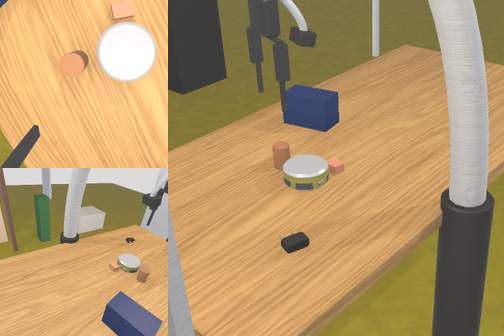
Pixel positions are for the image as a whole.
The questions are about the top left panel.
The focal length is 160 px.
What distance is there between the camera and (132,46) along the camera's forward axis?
0.203m

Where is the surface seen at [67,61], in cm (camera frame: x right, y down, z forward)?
(-2.2, -3.0, 21.1)

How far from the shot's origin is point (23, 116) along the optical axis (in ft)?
0.999

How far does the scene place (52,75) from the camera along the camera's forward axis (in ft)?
0.887

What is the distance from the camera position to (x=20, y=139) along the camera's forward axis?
0.325 metres

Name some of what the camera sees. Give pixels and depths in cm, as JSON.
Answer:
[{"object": "can", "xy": [126, 51], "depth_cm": 20.7}, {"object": "block", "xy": [122, 10], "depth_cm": 20.7}, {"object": "cylinder", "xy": [74, 63], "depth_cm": 21.0}]

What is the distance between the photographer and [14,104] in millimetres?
300

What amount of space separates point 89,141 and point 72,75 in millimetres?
152

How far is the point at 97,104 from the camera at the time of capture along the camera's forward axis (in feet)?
0.894

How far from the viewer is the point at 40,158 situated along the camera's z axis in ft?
1.093

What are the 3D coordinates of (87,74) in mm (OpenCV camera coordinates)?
(6, -16, 260)

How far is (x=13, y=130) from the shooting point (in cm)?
32.1
